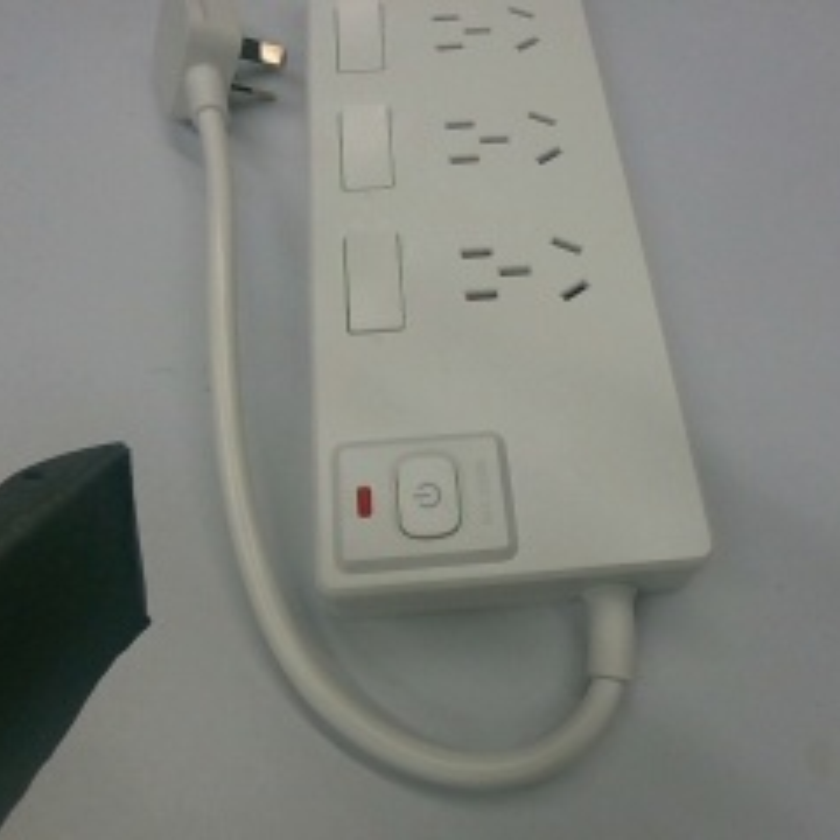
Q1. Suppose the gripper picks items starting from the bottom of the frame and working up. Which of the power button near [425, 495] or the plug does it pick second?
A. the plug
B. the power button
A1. A

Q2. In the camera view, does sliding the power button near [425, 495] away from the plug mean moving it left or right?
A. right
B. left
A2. A

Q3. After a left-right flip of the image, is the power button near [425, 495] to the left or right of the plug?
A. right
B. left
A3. B

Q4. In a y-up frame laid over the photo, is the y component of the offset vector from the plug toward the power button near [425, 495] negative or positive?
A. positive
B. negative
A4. B

